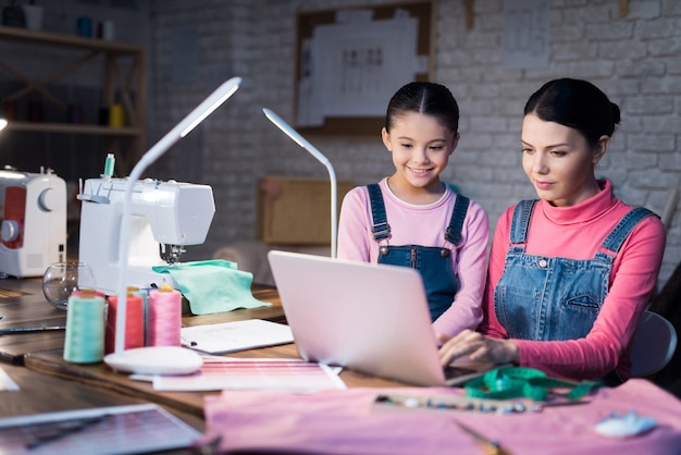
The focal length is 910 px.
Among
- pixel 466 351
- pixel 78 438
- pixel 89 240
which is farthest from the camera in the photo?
pixel 89 240

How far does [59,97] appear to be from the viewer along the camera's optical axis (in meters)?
5.89

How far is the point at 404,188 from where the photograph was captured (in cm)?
215

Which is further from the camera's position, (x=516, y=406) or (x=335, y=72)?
(x=335, y=72)

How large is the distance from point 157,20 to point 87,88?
70cm

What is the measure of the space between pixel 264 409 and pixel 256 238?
4287 mm

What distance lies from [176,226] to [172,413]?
2.82 feet

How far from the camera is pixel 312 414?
51.8 inches

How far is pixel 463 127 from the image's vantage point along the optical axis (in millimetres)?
4832

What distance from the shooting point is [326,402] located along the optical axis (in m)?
1.39

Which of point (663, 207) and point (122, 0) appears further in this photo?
point (122, 0)

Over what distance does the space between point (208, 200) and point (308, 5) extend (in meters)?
3.47

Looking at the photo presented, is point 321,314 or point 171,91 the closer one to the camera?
point 321,314

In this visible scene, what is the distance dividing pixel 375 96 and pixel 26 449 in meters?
4.16

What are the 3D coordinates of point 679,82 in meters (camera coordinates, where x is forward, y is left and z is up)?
(4.11, -1.53, 0.66)

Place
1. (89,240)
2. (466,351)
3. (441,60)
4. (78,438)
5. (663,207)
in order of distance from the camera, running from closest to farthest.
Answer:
1. (78,438)
2. (466,351)
3. (89,240)
4. (663,207)
5. (441,60)

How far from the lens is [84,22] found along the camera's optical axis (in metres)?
5.47

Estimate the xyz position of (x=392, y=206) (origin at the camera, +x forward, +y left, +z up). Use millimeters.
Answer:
(2148, -122, 50)

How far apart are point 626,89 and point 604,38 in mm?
277

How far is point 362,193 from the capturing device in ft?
7.13

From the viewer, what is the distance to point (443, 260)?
207cm

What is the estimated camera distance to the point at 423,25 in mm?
4992

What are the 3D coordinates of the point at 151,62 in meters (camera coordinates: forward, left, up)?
(6.35, 1.32, 1.15)
